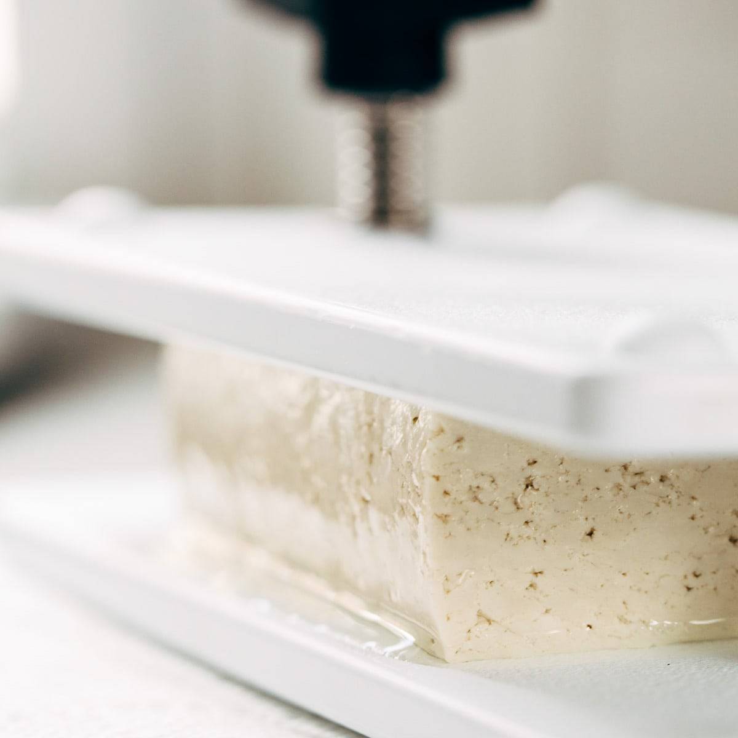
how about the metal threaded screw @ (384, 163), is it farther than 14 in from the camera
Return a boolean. False
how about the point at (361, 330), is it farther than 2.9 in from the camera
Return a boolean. True
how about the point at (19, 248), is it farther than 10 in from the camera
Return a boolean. False
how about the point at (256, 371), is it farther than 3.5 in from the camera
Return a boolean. True
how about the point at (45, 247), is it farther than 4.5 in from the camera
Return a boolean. True
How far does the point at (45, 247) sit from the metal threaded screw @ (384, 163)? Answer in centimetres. 4 cm.
